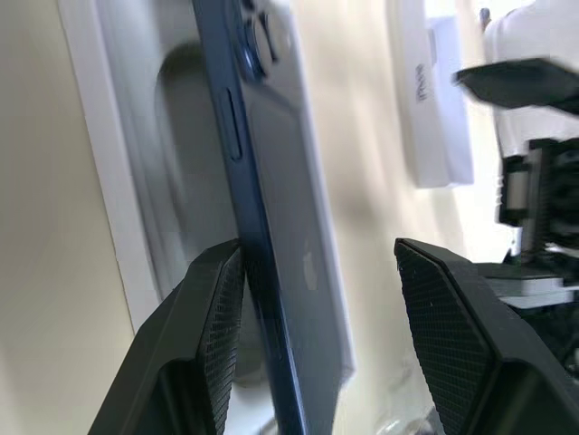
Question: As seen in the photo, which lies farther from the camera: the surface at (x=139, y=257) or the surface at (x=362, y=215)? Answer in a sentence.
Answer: That's the surface at (x=362, y=215).

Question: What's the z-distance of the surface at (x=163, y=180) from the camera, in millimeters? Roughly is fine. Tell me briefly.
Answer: Estimated at 116 mm.

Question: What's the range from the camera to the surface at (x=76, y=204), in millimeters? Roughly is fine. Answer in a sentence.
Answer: The surface at (x=76, y=204) sits about 100 mm away.

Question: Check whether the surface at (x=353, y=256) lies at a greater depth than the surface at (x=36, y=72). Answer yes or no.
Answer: Yes.

